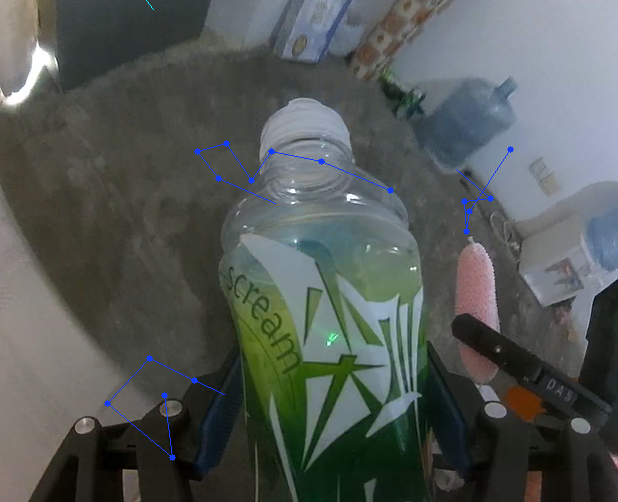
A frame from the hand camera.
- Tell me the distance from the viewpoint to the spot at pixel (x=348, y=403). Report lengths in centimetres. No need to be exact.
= 7
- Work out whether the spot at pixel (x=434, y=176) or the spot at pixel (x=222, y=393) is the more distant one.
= spot at pixel (x=434, y=176)
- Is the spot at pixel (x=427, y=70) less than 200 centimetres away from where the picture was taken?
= yes
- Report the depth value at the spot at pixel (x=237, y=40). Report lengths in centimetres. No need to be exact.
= 96
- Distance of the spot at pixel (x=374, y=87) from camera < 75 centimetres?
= no
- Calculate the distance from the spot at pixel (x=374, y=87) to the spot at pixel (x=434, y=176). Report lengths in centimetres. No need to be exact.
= 48
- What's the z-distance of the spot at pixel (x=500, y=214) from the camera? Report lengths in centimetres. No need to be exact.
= 125
